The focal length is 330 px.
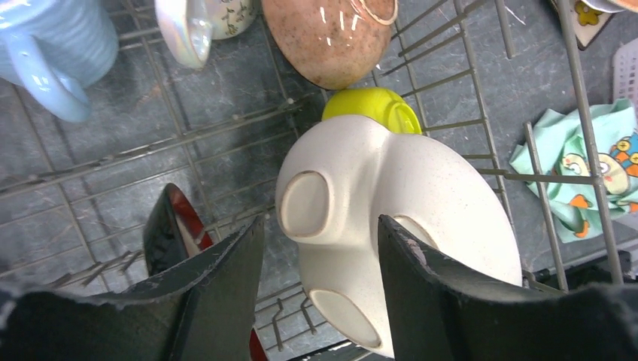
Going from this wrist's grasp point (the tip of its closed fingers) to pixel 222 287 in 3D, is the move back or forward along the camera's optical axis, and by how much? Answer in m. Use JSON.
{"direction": "back", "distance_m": 0.064}

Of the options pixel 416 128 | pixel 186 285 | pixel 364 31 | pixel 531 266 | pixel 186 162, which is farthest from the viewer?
pixel 531 266

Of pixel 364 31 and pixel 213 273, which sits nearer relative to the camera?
pixel 213 273

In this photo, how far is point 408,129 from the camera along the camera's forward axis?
303 mm

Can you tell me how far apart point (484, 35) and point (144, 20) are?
414 mm

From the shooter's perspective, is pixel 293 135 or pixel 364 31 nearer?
pixel 364 31

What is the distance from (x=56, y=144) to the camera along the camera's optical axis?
0.996 ft

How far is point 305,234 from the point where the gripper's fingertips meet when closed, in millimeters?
121

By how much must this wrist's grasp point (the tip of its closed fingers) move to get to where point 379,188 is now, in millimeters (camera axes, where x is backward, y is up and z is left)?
(-64, 14, -38)

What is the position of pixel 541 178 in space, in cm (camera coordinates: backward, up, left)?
(-20.8, 0.2, -14.0)

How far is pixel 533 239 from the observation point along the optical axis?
49.2 cm

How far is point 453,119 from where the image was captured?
43.3 cm

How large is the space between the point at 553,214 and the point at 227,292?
1.803 ft

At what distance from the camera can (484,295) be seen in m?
0.061

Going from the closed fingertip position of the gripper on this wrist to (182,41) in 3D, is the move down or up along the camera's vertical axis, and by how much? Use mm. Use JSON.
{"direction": "up", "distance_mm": 113}

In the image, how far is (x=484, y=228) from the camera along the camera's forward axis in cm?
18.4

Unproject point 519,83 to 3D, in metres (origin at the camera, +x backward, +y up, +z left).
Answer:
(-0.461, 0.140, -0.279)

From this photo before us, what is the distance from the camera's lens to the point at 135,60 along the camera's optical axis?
0.318m

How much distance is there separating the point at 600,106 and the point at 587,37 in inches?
4.03

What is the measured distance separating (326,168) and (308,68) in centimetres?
9.1

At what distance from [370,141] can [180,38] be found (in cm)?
14.4

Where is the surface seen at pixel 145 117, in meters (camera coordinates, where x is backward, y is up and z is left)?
(-0.324, 0.064, 0.179)

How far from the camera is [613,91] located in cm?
50.8

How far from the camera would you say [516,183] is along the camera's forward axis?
0.473 metres

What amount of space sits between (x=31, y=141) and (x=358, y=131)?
0.304 metres

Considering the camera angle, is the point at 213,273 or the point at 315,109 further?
the point at 315,109

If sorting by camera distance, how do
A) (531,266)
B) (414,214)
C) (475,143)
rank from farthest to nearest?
(531,266), (475,143), (414,214)
